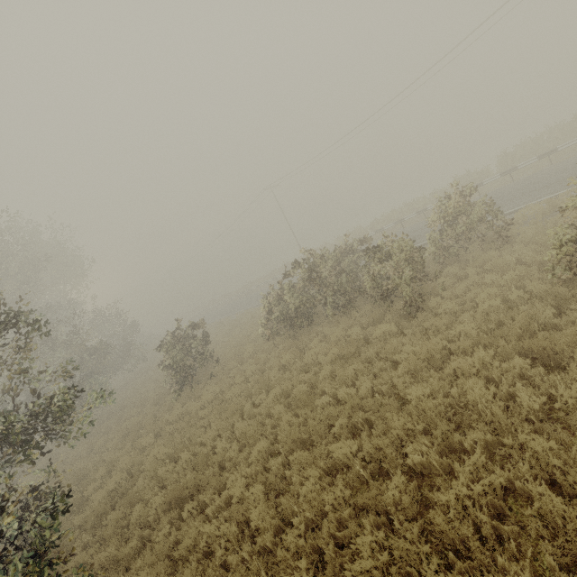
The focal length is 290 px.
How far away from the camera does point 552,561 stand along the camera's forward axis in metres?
3.21

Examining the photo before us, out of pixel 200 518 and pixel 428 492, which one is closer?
pixel 428 492

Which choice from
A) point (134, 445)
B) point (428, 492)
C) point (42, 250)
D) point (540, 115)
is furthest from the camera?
point (540, 115)

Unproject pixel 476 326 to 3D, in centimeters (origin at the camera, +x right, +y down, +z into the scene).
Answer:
(470, 96, 721)

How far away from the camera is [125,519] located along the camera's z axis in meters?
8.17

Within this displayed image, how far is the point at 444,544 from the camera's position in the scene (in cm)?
403

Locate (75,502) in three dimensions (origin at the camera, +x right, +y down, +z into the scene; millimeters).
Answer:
(-7656, 7689, 10359)

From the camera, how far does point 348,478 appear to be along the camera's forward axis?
5.75 m

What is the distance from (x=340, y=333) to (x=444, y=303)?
4.11 meters

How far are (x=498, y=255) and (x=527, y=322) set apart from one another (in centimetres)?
525

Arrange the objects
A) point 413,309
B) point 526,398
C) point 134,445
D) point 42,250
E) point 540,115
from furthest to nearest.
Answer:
point 540,115, point 42,250, point 134,445, point 413,309, point 526,398

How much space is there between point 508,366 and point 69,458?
20664 millimetres

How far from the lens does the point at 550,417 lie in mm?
4801

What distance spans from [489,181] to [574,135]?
26.3 ft

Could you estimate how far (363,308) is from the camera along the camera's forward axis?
479 inches

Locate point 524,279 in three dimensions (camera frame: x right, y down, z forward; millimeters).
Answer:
(7016, -255, 8586)

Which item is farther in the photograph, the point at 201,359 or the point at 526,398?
the point at 201,359

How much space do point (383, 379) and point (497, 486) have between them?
12.2 feet

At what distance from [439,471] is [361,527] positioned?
5.25 feet

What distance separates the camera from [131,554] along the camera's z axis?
6840 mm

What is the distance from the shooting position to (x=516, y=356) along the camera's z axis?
593 centimetres

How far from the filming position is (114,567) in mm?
6523

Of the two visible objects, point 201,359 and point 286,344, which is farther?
point 201,359
